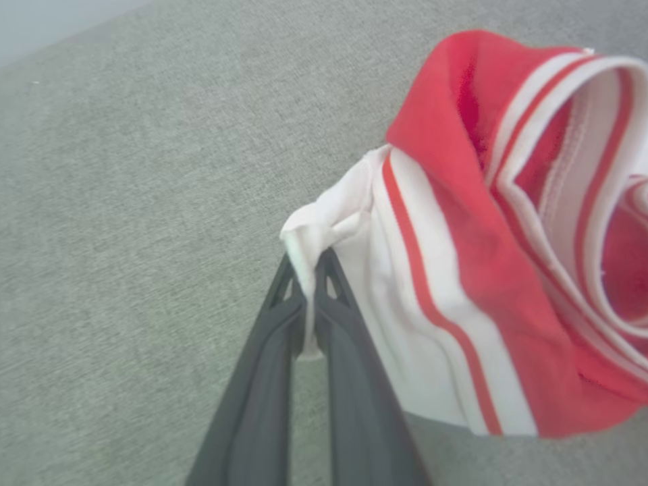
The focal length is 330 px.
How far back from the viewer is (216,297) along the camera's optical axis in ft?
0.48

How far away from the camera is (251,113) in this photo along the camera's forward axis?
0.18m

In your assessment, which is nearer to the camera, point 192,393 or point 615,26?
point 192,393

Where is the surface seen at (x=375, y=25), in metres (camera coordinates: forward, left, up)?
(0.196, -0.032, 0.134)

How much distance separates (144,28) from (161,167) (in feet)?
0.41

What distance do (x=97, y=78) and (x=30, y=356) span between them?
0.16 meters

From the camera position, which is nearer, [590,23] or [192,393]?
[192,393]

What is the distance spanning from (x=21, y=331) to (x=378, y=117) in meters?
0.20

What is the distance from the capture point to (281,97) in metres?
0.18

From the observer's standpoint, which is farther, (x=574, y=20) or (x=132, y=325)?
(x=574, y=20)

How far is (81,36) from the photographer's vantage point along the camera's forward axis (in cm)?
22.2

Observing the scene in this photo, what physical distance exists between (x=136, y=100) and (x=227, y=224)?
0.10 meters

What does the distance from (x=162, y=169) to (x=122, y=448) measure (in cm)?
12.6

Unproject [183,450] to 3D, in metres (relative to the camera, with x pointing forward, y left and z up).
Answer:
(0.128, 0.055, -0.081)

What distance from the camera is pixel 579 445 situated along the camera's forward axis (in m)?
0.13

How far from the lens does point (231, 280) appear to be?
14.7 centimetres

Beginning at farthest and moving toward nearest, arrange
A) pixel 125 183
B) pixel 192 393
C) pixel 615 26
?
pixel 615 26 → pixel 125 183 → pixel 192 393

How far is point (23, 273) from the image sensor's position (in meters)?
0.15

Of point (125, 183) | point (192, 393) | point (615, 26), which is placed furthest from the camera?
point (615, 26)

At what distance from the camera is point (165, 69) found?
195 millimetres

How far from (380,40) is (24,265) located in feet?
0.74

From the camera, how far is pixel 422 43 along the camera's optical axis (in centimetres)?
18.9

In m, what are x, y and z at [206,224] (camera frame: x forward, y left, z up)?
(0.156, 0.056, 0.009)
